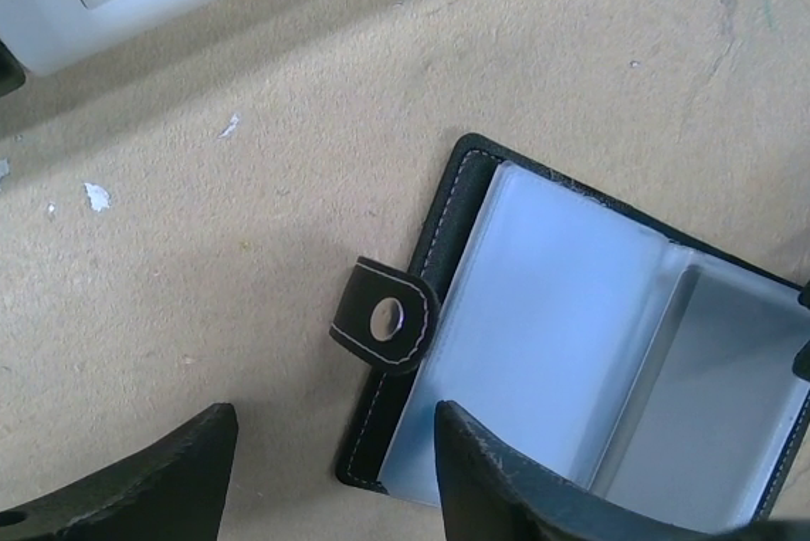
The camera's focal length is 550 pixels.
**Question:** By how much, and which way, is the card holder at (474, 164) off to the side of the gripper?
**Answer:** The lateral shift required before the jaws line up with the card holder at (474, 164) is 3.8cm to the right.

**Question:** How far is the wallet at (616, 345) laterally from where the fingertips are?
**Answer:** Relative to the jaws, the side-to-side position of the wallet at (616, 345) is 8.4cm to the right.

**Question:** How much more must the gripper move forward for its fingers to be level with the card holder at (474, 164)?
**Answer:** Along the gripper's pointing direction, the card holder at (474, 164) lies ahead of the fingertips by 4.8cm.

